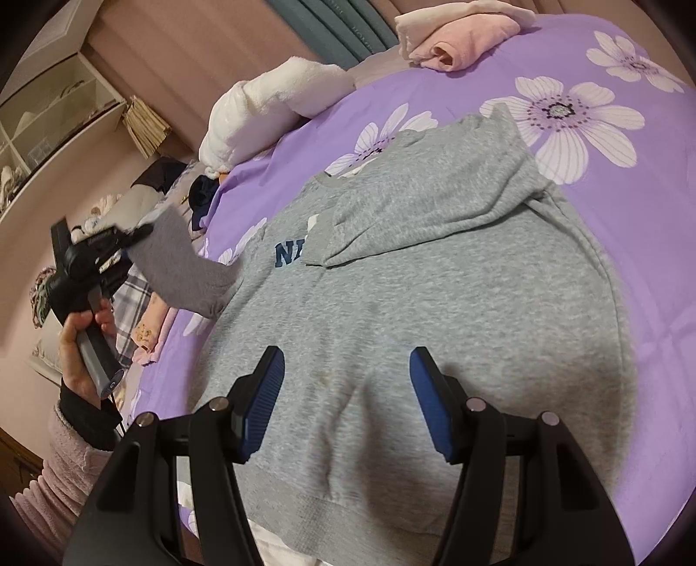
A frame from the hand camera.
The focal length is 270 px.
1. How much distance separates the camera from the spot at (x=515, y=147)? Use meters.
roughly 0.170 meters
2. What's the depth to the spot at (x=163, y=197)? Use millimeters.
roughly 1118 millimeters
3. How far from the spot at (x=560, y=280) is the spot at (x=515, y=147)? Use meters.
roughly 0.124 meters
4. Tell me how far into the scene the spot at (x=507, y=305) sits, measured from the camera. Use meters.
roughly 0.136 meters
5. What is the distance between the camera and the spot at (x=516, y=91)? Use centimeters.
roughly 24.9 centimeters
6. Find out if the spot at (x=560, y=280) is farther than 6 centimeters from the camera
yes
